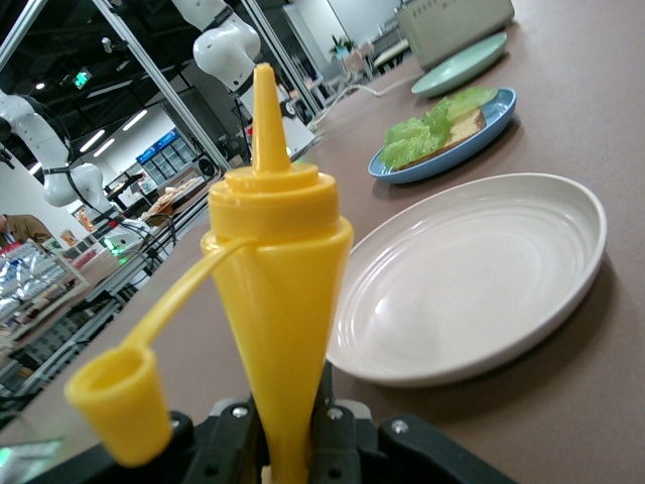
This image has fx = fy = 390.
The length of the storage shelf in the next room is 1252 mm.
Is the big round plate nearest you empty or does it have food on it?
The big round plate is empty.
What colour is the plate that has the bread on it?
Blue
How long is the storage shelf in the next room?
1252 mm
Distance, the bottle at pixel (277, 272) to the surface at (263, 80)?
49 millimetres
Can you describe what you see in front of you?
My gripper is at a yellow squeeze bottle with its cap hanging off, over a brownish table with an empty white plate, bread topped with lettuce on another plate, and white robot arms in the background.
